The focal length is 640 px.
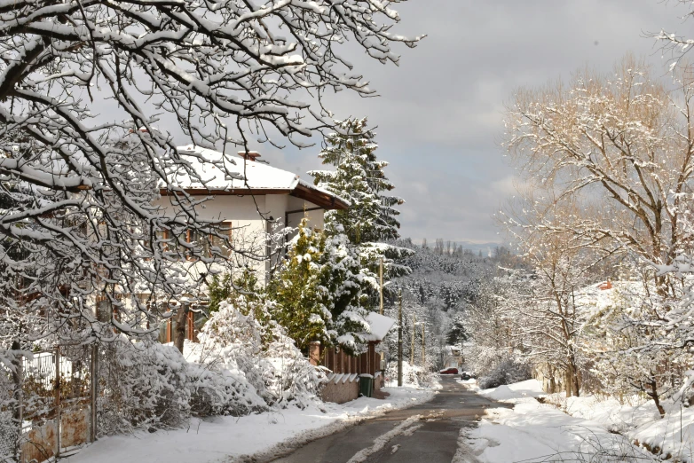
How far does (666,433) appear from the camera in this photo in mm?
11023

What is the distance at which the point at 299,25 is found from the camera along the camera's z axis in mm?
7008

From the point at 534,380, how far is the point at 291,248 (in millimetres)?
29994

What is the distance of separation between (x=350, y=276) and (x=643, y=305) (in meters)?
13.7

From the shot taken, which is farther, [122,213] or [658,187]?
[658,187]

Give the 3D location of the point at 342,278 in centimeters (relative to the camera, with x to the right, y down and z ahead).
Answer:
(-18, 171, 2353)

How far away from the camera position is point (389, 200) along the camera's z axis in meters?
42.2

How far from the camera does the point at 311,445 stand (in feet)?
39.0

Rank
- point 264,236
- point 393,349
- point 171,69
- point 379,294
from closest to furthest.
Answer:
point 171,69 < point 264,236 < point 379,294 < point 393,349

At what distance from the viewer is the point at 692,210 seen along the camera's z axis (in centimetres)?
1298

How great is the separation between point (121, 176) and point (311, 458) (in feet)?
18.3

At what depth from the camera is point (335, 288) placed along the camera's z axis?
77.4 feet

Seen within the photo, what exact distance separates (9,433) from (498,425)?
35.6ft

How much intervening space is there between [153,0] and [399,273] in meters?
39.5

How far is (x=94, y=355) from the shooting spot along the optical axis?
1088cm

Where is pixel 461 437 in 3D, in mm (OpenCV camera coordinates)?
(2345, 4244, 13148)

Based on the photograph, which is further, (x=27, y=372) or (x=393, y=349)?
(x=393, y=349)

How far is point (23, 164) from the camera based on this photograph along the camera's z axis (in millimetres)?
6160

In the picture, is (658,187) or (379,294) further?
(379,294)

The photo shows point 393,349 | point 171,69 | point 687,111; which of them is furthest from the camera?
point 393,349

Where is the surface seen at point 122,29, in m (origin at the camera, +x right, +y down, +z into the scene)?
(-2.41, -2.17, 6.88)

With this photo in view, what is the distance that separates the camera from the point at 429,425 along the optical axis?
16.0 m

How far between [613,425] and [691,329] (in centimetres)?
661
